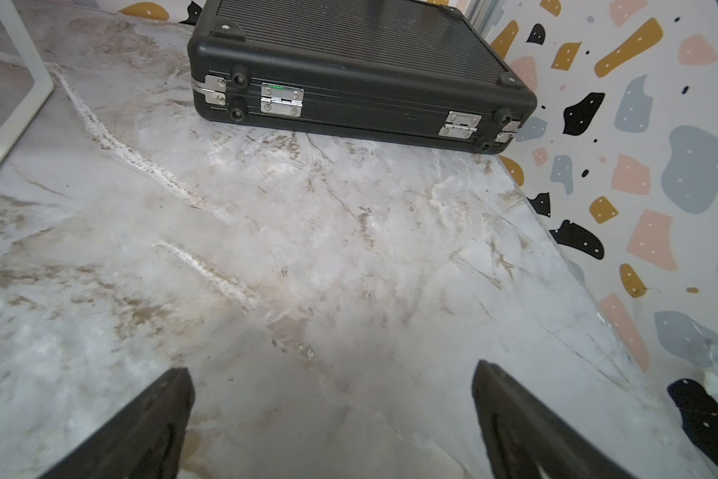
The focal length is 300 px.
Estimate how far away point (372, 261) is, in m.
0.20
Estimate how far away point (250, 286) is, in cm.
17.1
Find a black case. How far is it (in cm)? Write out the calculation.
Location: (351, 33)
Endpoints: (193, 31), (533, 111)
Span in the image = √((533 - 193)² + (111 - 31)²) = 349 px
Real span ≈ 28.7 cm
Distance = focal length · real span / span in the image = 300 · 28.7 / 349 = 24.7 cm
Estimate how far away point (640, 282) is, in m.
0.25
